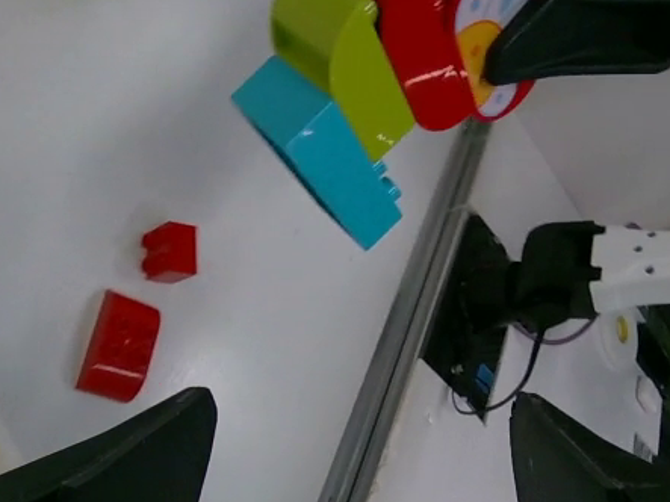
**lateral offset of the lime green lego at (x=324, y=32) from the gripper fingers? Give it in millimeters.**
Left by 8 mm

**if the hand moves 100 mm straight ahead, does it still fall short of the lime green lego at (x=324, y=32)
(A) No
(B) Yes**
A

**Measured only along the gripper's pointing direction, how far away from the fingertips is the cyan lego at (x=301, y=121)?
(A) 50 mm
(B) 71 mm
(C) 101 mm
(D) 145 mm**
B

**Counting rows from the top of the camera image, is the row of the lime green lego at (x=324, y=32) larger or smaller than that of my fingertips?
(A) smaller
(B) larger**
A

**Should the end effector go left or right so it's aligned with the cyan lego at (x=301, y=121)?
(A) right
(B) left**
B

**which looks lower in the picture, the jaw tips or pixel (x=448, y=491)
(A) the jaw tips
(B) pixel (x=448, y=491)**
B

